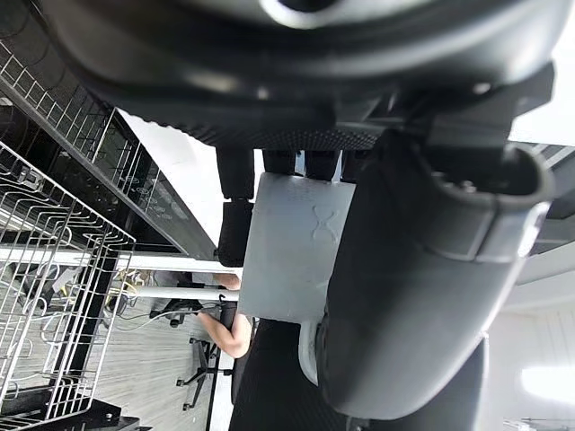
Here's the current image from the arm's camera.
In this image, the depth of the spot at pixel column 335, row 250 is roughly 4 in.
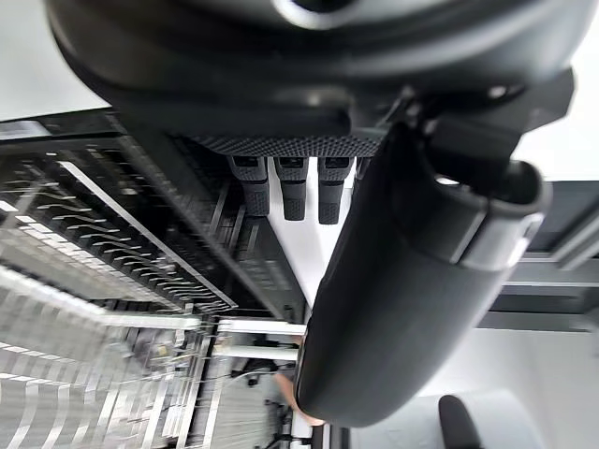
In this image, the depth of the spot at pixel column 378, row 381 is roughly 3 in.
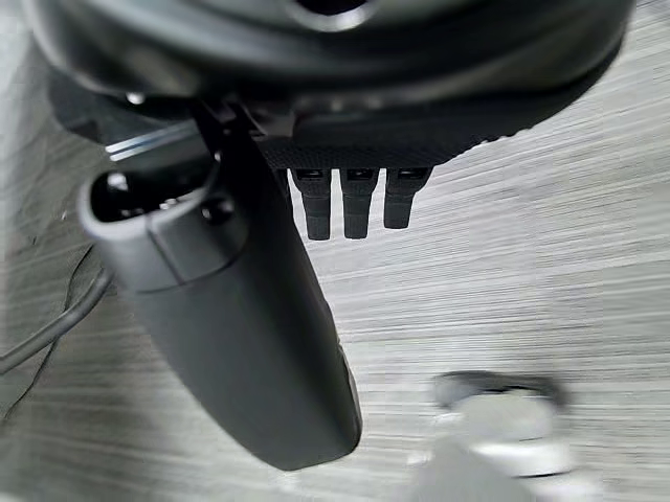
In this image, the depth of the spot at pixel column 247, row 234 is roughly 2 in.
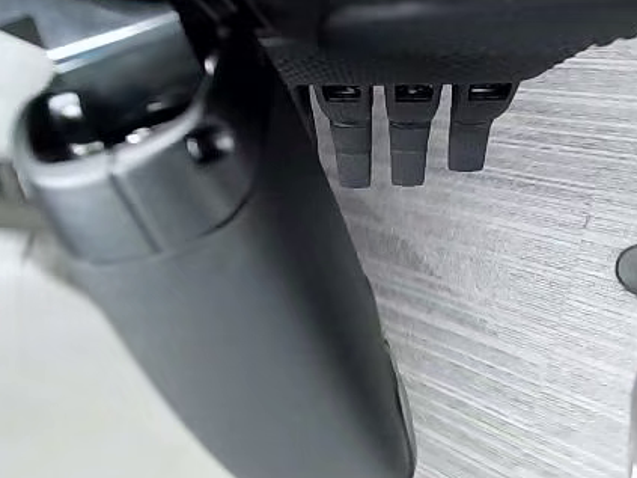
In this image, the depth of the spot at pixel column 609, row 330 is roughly 20 in.
